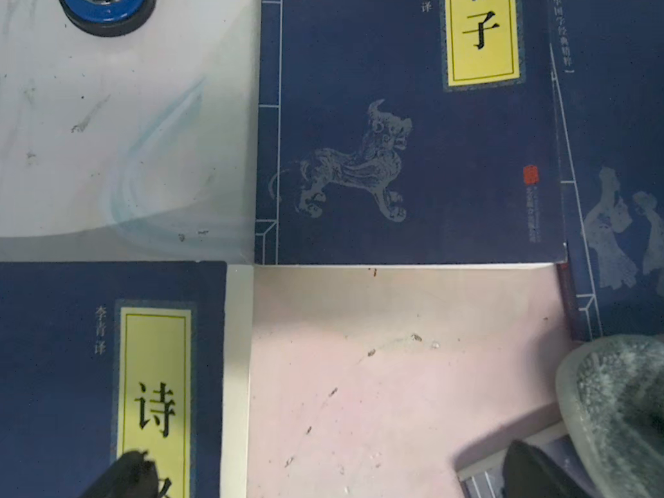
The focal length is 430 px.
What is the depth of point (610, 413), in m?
0.174
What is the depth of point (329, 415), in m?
0.180
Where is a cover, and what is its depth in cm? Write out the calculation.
Position in the image: (409, 154)
Opposite edges: (261, 55), (547, 35)
Apparent span = sqrt((547 - 261)^2 + (55 - 35)^2) = 287 px
Actual span ≈ 12.4 cm
Distance = focal length * actual span / apparent span = 430 * 12.4 / 287 = 18.6 cm
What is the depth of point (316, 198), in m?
0.185
